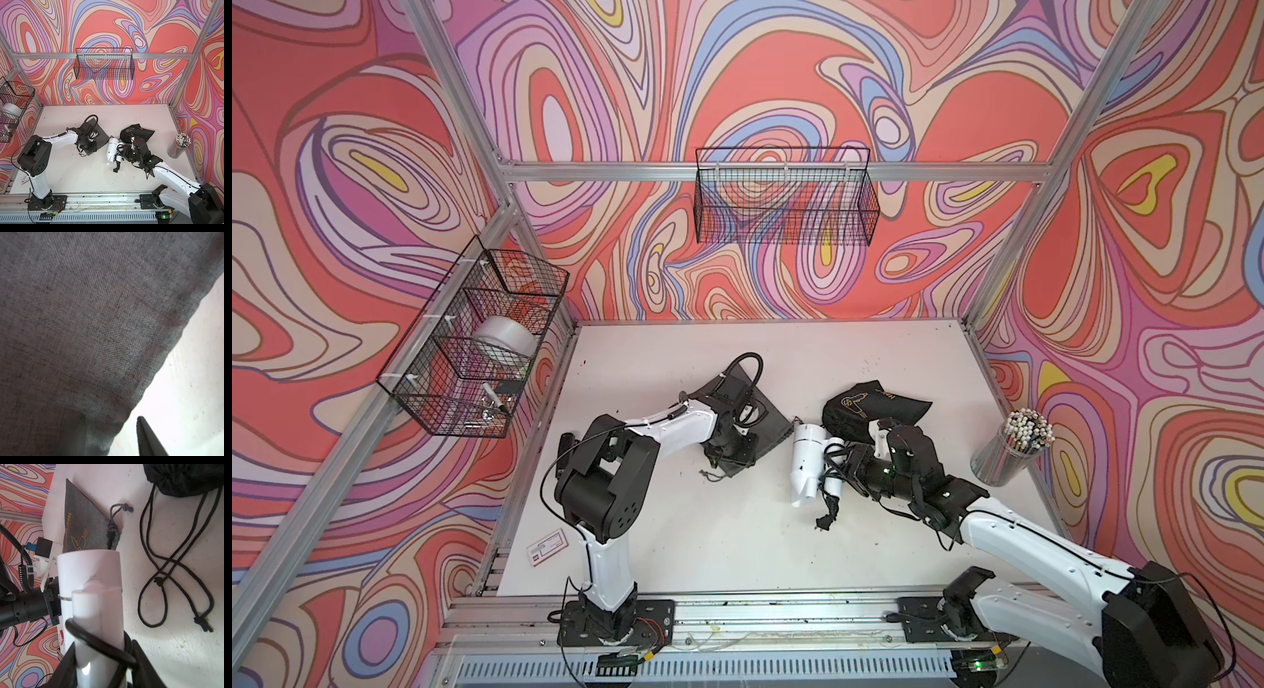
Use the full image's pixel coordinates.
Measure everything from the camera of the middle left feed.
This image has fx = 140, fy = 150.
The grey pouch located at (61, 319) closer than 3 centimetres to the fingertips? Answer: No
